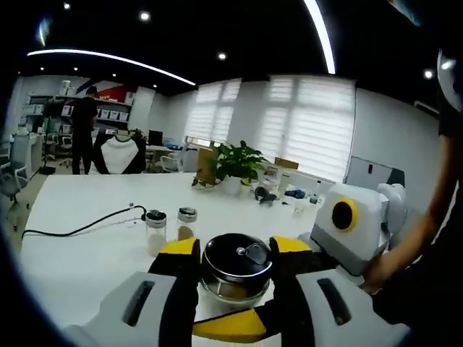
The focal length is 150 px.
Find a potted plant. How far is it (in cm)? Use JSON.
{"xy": [239, 163], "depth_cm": 94.2}
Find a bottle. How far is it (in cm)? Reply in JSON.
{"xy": [156, 218], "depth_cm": 31.3}
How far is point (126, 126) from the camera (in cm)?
372.4
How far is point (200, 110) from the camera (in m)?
3.869
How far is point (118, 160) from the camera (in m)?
0.872
